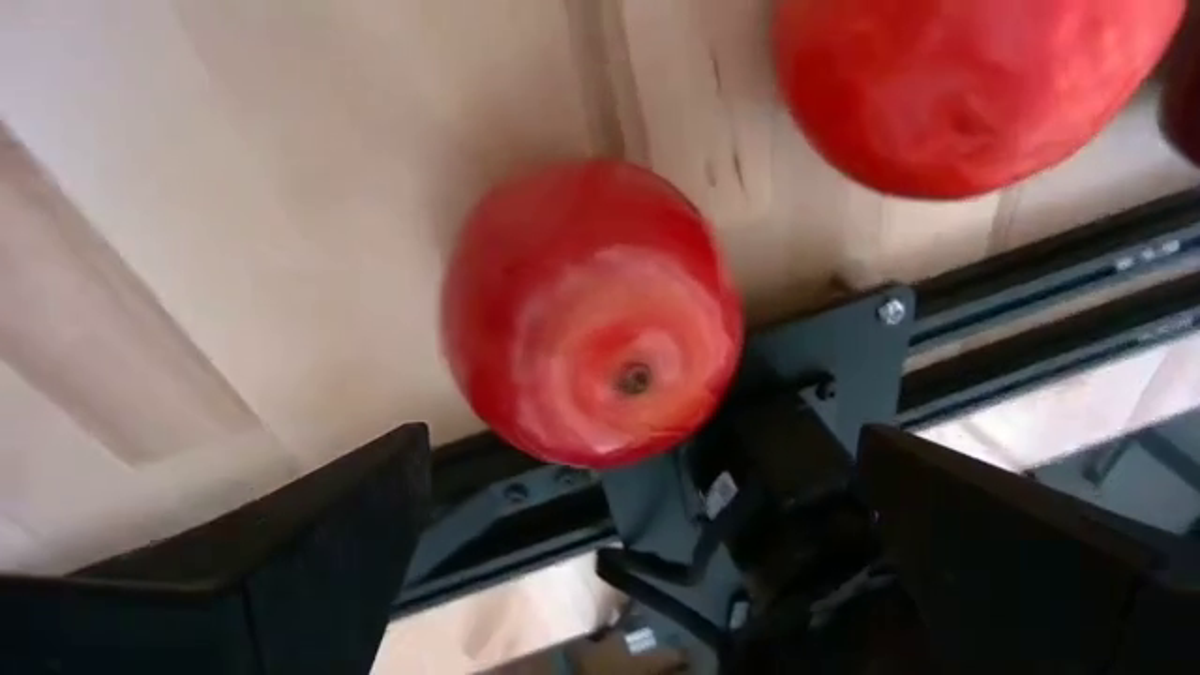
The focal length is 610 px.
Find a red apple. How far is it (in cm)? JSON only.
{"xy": [591, 308], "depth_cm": 12.1}
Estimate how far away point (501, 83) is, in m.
0.154
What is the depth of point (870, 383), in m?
0.222
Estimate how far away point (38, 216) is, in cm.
13.3
